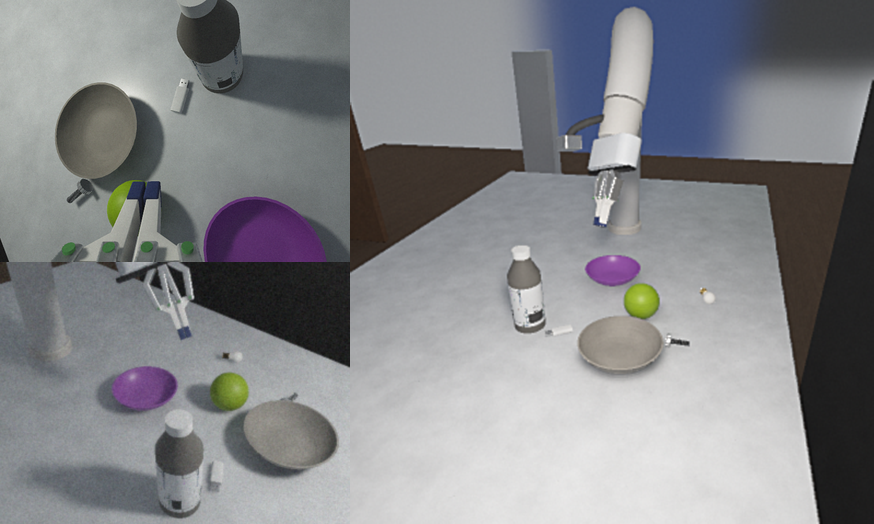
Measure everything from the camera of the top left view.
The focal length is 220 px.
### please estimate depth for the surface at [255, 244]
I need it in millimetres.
253 millimeters

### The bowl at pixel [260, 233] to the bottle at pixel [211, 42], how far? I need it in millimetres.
214 millimeters

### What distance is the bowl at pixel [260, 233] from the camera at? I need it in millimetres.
253 millimeters

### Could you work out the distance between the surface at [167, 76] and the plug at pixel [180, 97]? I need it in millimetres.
45 millimeters

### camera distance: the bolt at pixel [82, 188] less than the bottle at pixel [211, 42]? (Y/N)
N

